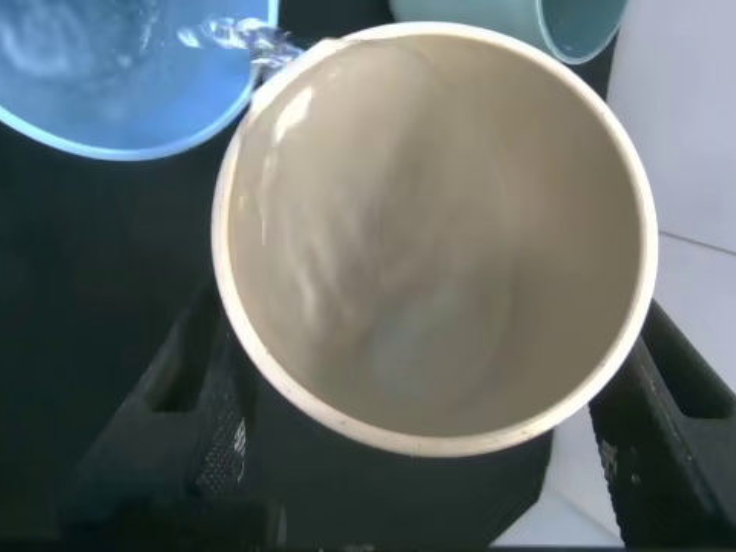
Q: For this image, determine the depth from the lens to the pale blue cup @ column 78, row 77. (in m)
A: About 0.190 m from the camera.
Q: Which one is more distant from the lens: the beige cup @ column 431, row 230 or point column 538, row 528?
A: Point column 538, row 528 is further.
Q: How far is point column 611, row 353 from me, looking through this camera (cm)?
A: About 7.4 cm from the camera.
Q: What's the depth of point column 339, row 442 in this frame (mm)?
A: Roughly 370 mm.
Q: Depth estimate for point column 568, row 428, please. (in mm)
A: I'd estimate 610 mm.
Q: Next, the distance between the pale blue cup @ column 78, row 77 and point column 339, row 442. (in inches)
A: That's roughly 11.1 in.
